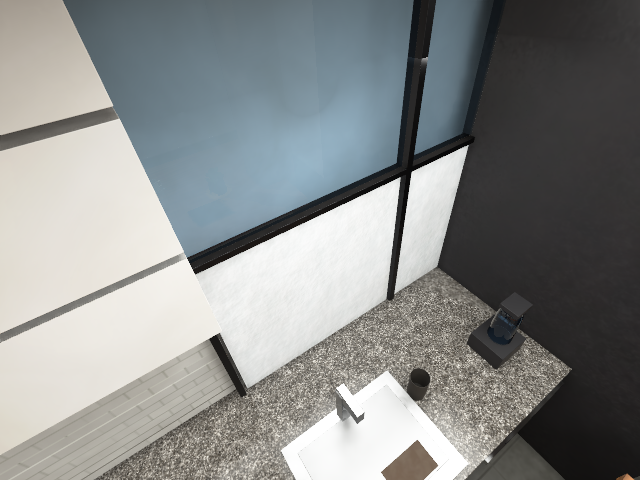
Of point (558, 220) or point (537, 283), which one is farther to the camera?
point (537, 283)

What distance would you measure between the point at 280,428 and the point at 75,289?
4.336ft

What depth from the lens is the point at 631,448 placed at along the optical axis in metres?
1.727

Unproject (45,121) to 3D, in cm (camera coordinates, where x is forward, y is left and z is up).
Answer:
(55.7, 45.6, 19.7)

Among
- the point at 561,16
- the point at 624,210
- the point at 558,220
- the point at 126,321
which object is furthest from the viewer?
the point at 558,220

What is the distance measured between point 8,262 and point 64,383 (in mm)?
402

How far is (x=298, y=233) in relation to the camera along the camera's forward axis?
140.2cm

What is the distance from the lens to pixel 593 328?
5.324 ft

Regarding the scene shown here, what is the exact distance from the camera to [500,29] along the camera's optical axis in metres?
1.405

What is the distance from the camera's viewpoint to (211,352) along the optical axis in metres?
1.547

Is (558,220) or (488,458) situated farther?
(488,458)

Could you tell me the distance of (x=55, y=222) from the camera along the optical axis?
64.9 cm

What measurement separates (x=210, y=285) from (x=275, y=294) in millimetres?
343

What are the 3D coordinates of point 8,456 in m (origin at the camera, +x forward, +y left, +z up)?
(1.218, 1.131, -0.786)

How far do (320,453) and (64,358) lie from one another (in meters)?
1.212

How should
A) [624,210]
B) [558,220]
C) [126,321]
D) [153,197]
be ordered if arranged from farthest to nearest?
[558,220] > [624,210] > [126,321] > [153,197]

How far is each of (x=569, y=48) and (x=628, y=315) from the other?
1141 millimetres

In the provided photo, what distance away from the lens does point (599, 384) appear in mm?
1725

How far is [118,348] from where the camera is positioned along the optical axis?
902mm

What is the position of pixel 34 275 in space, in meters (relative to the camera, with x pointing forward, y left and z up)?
(0.680, 0.579, -0.072)

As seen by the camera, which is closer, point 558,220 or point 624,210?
point 624,210

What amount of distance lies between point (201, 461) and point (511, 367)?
1.685 meters

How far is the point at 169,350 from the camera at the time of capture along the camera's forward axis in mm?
1015
